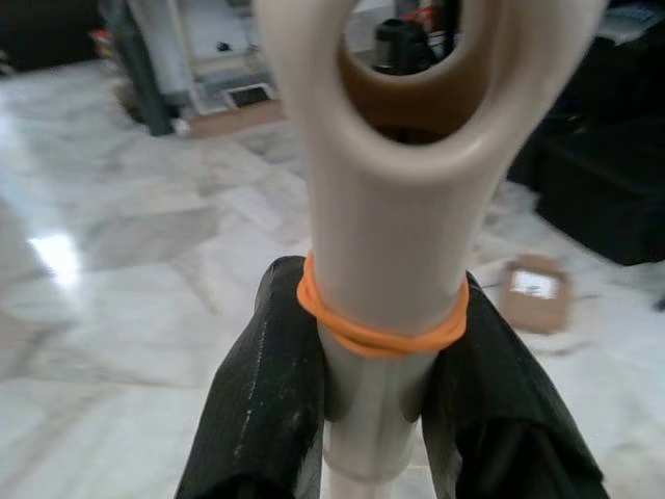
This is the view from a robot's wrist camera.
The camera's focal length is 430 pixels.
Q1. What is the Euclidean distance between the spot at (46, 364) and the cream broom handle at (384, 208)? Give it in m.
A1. Approximately 1.276 m

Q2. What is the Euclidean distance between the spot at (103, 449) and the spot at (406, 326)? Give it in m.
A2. Approximately 1.052 m

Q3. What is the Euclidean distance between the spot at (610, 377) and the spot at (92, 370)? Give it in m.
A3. Approximately 1.205 m

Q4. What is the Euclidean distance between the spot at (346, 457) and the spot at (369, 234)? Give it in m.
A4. Approximately 0.054 m

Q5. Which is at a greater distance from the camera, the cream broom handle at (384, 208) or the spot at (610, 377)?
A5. The spot at (610, 377)

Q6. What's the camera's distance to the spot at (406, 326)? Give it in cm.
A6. Approximately 6.1 cm

